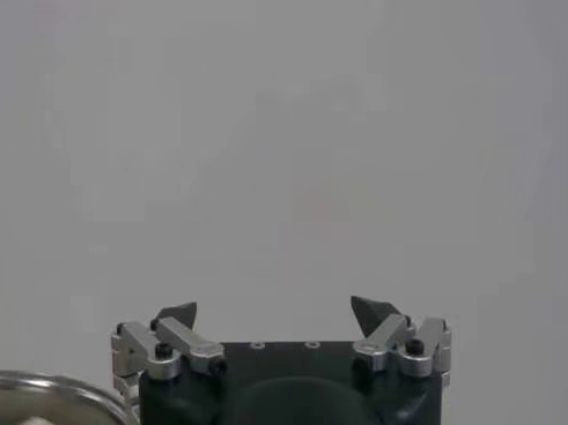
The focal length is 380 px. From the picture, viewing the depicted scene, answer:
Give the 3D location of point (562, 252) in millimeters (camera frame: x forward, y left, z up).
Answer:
(442, -310, -45)

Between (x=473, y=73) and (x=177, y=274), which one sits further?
(x=177, y=274)

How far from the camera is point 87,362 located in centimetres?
62.4

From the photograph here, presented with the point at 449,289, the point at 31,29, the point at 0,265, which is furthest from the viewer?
the point at 31,29

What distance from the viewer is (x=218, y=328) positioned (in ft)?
1.84

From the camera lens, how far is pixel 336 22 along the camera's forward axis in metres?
0.60

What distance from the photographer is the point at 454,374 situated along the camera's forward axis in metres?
0.45

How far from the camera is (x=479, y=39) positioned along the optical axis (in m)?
0.52

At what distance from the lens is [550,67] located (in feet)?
1.60

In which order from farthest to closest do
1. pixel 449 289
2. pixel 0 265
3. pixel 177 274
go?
pixel 0 265, pixel 177 274, pixel 449 289

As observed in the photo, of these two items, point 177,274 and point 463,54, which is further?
point 177,274

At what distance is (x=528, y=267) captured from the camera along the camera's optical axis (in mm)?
449

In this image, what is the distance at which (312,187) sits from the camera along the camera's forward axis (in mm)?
557

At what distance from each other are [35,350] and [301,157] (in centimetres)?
59.7

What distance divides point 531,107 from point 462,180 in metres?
0.12

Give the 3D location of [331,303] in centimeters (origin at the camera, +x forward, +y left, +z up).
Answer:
(51.3, -6.2, -12.2)

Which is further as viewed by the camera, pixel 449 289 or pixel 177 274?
pixel 177 274

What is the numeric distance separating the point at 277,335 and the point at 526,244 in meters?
0.33

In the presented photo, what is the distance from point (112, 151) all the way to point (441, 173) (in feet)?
1.87

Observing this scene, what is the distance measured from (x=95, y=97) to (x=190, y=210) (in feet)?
1.15

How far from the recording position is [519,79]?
496 mm

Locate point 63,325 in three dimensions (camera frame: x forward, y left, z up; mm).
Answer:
(657, 401, -204)

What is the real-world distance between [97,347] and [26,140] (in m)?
0.49
